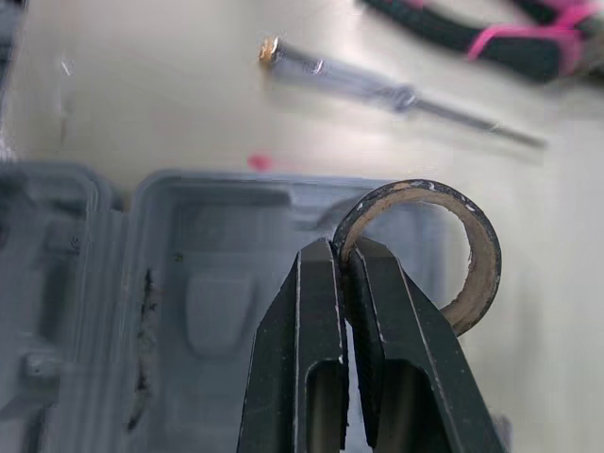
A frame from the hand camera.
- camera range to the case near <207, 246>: 15.5 cm
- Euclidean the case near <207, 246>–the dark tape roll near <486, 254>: 10.8 cm
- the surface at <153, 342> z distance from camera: 14.5 cm
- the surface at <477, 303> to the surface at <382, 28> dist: 14.8 cm
